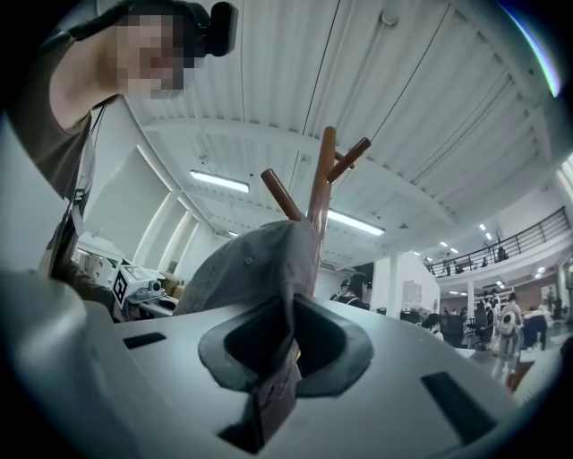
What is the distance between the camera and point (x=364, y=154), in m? 1.357 metres, roughly.
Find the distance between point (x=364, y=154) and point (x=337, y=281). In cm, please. Roughly 432.8 centimetres.
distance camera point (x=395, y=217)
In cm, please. Depth: 208.7 centimetres.
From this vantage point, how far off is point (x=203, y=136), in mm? 1658 millimetres.
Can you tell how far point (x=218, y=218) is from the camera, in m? Depth: 4.675 metres.
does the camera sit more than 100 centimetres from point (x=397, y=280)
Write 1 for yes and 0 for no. 1
